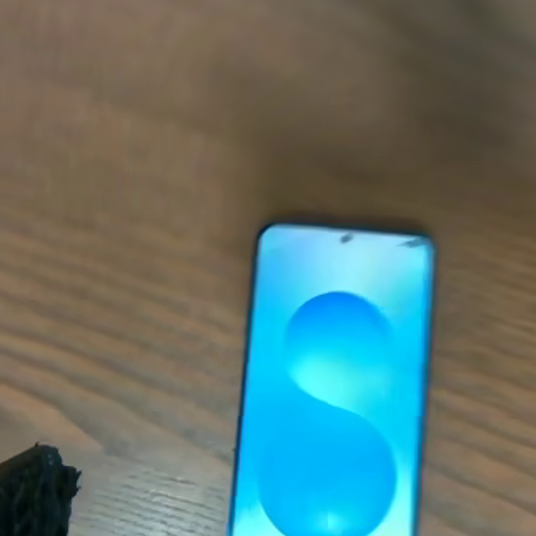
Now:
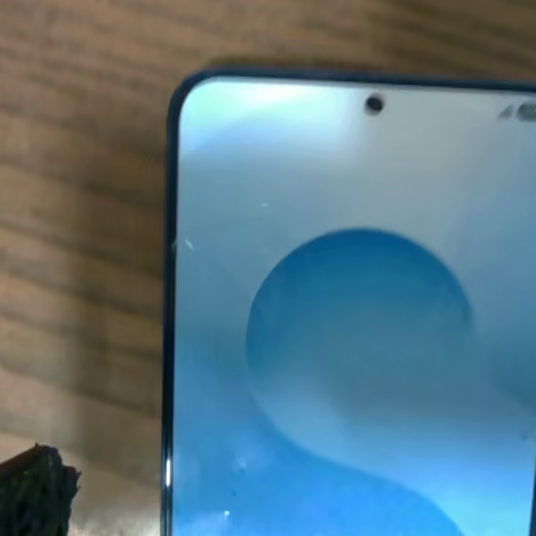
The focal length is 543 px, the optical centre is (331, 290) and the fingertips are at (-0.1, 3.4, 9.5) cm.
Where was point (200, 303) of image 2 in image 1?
[263, 326]
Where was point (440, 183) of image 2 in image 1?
[373, 273]
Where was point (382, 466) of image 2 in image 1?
[344, 403]
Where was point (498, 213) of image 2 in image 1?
[399, 287]
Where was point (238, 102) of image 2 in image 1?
[286, 236]
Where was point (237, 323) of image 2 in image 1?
[280, 335]
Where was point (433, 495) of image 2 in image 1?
[368, 421]
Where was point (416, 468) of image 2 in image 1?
[362, 403]
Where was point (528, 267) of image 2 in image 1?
[412, 308]
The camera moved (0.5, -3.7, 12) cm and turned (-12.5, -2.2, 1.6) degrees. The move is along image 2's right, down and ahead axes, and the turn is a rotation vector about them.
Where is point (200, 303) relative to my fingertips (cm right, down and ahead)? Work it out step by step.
Match in image 1: (263, 326)
Lens distortion: small
With the camera's turn undone = (263, 326) rotated by (12.5, 2.2, -1.6) degrees = (283, 209)
Parallax in y = 209 - 303 = -94 px
Pixels from centre = 209 - 290 = -81 px
Depth = (focal length * move down - pixels from centre * move ahead) / parallax = (543 * (-3.7) - (-81) * 12) / (-94) = (-2009.1 - (-972)) / (-94) = -1037.1 / (-94) = 11.0 cm
Right of the camera = (x - centre x) * depth / focal length = (200 - 331) * 11.0 / 543 = -2.7 cm
Down from the camera = (y - centre y) * depth / focal length = (303 - 290) * 11.0 / 543 = 0.3 cm
Offset = (right, down, depth) - fingertips = (-2.7, 0.3, 11.0) - (-0.1, 3.4, 9.5) = (-2.6, -3.1, 1.5) cm
Between the fingers? no
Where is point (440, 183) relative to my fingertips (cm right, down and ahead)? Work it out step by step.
Match in image 1: (373, 273)
Lens distortion: too large to triangulate
Depth: about 10.1 cm
Right of the camera = (x - centre x) * depth / focal length = (440 - 331) * 10.1 / 543 = 2.0 cm
Down from the camera = (y - centre y) * depth / focal length = (183 - 290) * 10.1 / 543 = -2.0 cm
Offset = (right, down, depth) - fingertips = (2.0, -2.0, 10.1) - (-0.1, 3.4, 9.5) = (2.1, -5.4, 0.6) cm
Between the fingers? no
